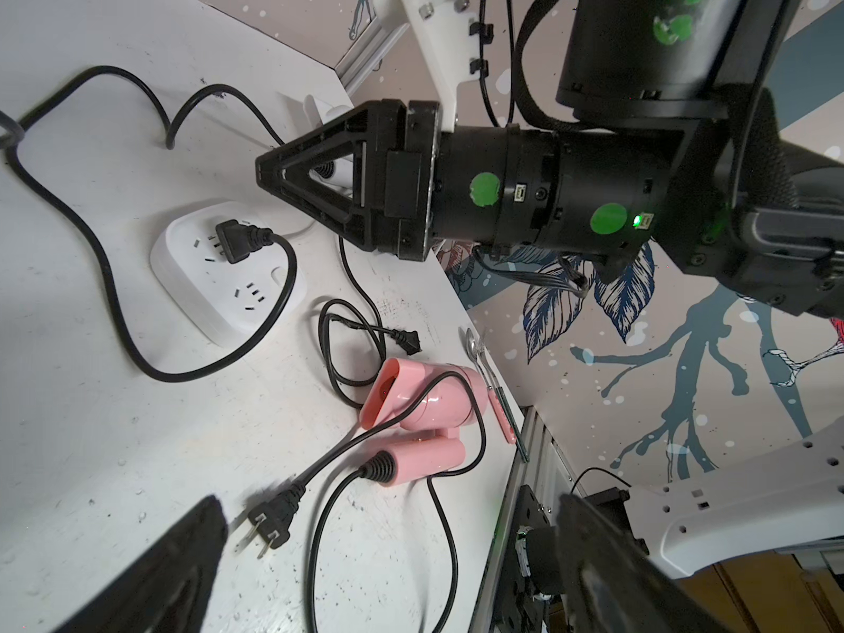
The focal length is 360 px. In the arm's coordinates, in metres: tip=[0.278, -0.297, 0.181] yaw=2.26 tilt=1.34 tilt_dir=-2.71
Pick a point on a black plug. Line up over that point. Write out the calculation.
Black plug: at (240, 240)
Going straight down, the gripper lands at: (145, 585)
Gap right in the picture ≈ -0.035 m, after correcting for the viewing angle (in raw pixels, the point is right of the landing spot)
Gap up in the picture ≈ 0.183 m
Picture right, in the arm's axes = (cos(yaw), sin(yaw)) = (cos(2.26), sin(2.26)) = (-0.636, 0.772)
Picture up, in the arm's axes = (-sin(yaw), cos(yaw)) = (-0.772, -0.636)
Move = gap right × picture right + gap up × picture up = -0.035 × (-0.636, 0.772) + 0.183 × (-0.772, -0.636) = (-0.119, -0.143) m
Target = tip + move = (0.278, -0.297) + (-0.119, -0.143) = (0.159, -0.440) m
Length of the move = √((-0.119)² + (-0.143)²) = 0.186 m
Lined up to begin with (within 0.02 m)? 0.186 ≥ 0.02, so no
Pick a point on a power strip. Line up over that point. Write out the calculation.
Power strip: at (227, 295)
Going straight down, the gripper lands at: (145, 585)
Gap right in the picture ≈ -0.025 m, after correcting for the viewing angle (in raw pixels, the point is right of the landing spot)
Gap up in the picture ≈ 0.152 m
Picture right, in the arm's axes = (cos(yaw), sin(yaw)) = (cos(2.26), sin(2.26)) = (-0.636, 0.772)
Picture up, in the arm's axes = (-sin(yaw), cos(yaw)) = (-0.772, -0.636)
Move = gap right × picture right + gap up × picture up = -0.025 × (-0.636, 0.772) + 0.152 × (-0.772, -0.636) = (-0.101, -0.116) m
Target = tip + move = (0.278, -0.297) + (-0.101, -0.116) = (0.177, -0.413) m
Length of the move = √((-0.101)² + (-0.116)²) = 0.154 m
Lined up to begin with (within 0.02 m)? 0.154 ≥ 0.02, so no
